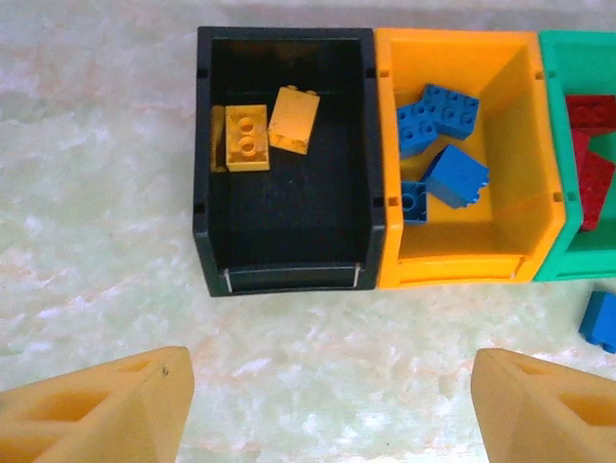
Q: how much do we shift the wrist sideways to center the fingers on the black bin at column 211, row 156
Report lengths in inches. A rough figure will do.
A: 3 in left
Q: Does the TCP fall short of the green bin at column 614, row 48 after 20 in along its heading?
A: no
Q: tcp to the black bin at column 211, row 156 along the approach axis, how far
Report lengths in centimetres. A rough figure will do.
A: 17 cm
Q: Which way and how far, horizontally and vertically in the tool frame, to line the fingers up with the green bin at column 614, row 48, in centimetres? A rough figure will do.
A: 21 cm right, then 4 cm up
